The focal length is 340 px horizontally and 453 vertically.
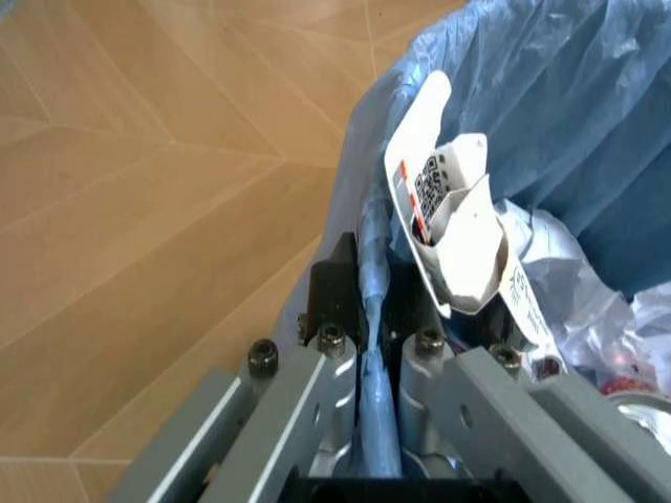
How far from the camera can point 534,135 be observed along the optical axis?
201mm

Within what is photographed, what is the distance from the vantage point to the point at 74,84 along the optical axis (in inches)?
24.76

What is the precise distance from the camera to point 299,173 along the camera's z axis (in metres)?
0.620

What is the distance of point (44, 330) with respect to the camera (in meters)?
0.419

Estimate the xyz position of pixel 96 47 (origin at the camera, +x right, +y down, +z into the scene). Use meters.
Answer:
(-0.496, -0.322, 0.692)

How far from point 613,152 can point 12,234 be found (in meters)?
0.679

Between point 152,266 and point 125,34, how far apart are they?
19.31 inches

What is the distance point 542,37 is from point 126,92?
71.2 centimetres

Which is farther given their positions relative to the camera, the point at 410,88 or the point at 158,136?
the point at 158,136

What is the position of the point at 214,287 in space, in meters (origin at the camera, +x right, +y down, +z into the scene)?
(-0.173, 0.037, 0.485)

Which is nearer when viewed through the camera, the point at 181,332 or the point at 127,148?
the point at 181,332

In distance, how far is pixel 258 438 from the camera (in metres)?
0.067

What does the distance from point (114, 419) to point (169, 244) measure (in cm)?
19.4

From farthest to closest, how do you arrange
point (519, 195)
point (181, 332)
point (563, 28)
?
point (181, 332) > point (519, 195) > point (563, 28)

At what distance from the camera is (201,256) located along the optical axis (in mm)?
506

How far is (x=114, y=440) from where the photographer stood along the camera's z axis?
378mm

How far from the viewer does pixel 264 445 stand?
0.065m
